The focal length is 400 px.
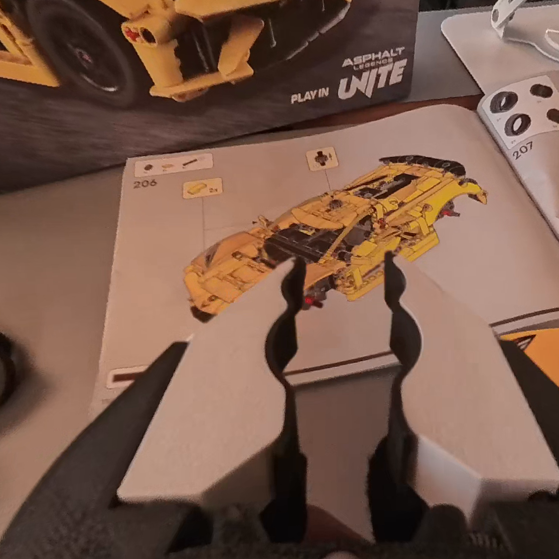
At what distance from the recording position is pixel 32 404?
22.3 cm

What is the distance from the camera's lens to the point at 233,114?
307 mm

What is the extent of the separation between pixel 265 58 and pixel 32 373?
9.22 inches

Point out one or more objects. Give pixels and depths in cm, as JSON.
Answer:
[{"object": "open booklet", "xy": [337, 232], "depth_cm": 25.2}, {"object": "grey counter", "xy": [24, 269], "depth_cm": 27.7}]

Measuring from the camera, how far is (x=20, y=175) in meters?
0.310

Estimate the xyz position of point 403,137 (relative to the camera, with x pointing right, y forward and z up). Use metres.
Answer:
(0.093, 0.285, 0.102)

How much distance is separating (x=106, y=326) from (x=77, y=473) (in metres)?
0.176

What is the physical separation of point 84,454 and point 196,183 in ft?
0.789

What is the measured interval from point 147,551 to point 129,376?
0.163m

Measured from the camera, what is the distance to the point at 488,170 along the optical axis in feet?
0.819

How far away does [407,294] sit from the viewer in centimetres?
10.6

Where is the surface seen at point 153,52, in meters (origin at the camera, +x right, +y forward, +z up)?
(-0.070, 0.269, 0.136)

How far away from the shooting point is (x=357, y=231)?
250 millimetres

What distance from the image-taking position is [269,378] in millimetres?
84

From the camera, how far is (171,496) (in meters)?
0.065
